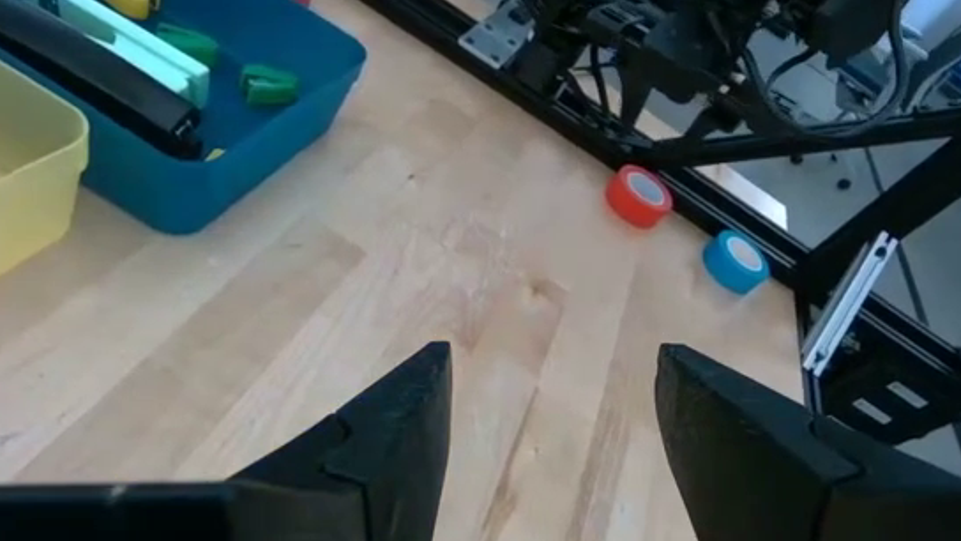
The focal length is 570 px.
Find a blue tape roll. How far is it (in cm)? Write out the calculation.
Position in the image: (733, 260)
Opposite edges: (712, 240), (757, 285)
Span in the image = √((757 - 712)² + (285 - 240)²) = 64 px
Physical span ≈ 6.0 cm
Distance from the camera = focal length · physical span / span in the image = 570 · 6.0 / 64 = 53.4 cm
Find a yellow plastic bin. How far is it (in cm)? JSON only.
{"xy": [7, 131], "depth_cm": 28.3}
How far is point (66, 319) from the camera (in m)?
0.27
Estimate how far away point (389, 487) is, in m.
0.07
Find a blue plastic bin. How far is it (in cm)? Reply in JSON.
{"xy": [177, 193], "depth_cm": 29.4}
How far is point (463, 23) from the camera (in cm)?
61.4
